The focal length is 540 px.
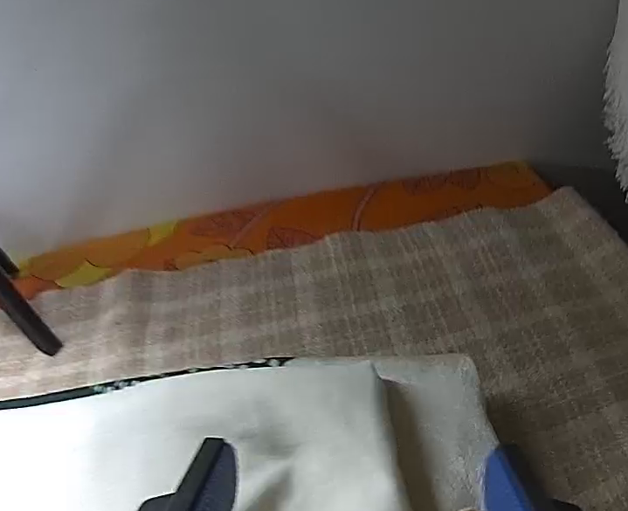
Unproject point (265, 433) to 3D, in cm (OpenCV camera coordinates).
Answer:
(-1.9, 6.5, 19.0)

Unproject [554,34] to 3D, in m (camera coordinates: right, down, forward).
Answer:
(0.184, -0.179, 0.369)

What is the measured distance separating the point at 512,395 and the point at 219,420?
16.0 centimetres

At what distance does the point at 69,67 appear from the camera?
0.336 m

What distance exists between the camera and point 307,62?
36.7 cm

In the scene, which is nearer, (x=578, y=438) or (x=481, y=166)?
(x=578, y=438)

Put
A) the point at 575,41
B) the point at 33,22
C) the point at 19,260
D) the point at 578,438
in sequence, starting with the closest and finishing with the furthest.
the point at 578,438 → the point at 33,22 → the point at 575,41 → the point at 19,260

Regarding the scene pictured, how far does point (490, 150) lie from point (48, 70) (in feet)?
1.162

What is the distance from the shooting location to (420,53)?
37.3 cm

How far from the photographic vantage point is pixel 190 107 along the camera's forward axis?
375 mm

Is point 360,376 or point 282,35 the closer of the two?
point 360,376

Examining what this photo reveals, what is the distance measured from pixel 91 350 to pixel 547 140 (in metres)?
0.397

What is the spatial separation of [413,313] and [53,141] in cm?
28.9

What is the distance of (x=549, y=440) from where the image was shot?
0.795ft

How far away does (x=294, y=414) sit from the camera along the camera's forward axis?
196 millimetres

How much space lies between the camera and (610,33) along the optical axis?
14.53 inches

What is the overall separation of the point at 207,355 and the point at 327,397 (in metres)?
0.128

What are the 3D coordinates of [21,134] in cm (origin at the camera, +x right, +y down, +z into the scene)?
(-22.0, -9.5, 35.7)

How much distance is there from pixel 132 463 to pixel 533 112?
1.296ft

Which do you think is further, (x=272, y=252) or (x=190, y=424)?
(x=272, y=252)

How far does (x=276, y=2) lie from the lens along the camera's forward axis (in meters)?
0.336

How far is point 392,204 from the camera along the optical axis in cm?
41.5

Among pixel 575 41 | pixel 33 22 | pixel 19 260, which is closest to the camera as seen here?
pixel 33 22
